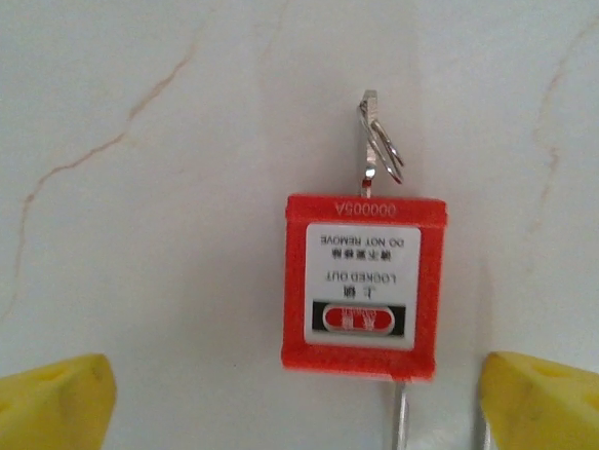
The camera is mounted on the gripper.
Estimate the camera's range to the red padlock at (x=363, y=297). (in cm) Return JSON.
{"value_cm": 9.9}
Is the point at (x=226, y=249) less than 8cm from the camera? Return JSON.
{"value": false}
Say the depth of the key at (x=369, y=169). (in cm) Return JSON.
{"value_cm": 11.3}
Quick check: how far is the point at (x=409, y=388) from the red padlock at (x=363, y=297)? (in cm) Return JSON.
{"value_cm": 4.2}
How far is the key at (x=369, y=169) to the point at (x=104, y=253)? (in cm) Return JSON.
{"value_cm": 8.6}
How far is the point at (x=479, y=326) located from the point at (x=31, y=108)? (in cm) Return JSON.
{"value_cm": 15.2}
